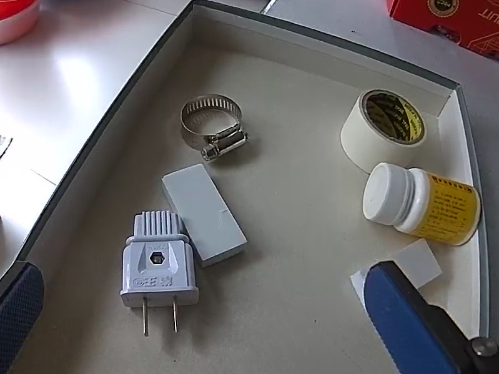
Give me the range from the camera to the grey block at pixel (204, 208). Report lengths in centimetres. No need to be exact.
18 centimetres.
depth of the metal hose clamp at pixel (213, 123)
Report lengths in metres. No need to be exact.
0.22 metres.
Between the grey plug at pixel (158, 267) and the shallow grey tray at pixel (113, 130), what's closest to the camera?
The grey plug.
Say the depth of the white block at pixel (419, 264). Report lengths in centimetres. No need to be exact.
17 centimetres.
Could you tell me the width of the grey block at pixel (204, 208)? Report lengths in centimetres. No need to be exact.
2 centimetres.
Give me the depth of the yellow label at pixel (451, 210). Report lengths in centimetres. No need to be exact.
16 centimetres.
